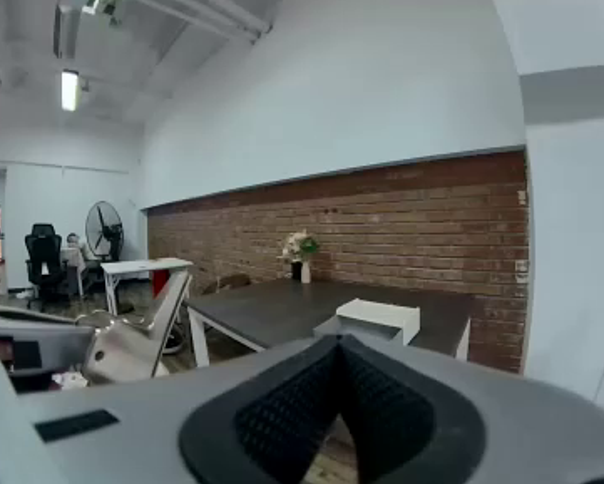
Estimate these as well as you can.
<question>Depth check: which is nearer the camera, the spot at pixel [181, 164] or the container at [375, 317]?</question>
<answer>It's the container at [375, 317].</answer>
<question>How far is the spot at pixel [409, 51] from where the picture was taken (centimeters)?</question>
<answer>Maybe 98.7 centimeters.</answer>
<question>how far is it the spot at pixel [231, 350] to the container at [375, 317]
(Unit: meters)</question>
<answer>Just about 1.814 meters.</answer>
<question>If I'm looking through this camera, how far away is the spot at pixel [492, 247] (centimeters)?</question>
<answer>Approximately 96.3 centimeters.</answer>
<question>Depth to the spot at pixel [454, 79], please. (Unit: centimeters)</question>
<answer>About 86.9 centimeters from the camera.</answer>
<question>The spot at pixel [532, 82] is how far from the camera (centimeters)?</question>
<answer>Around 53.7 centimeters.</answer>
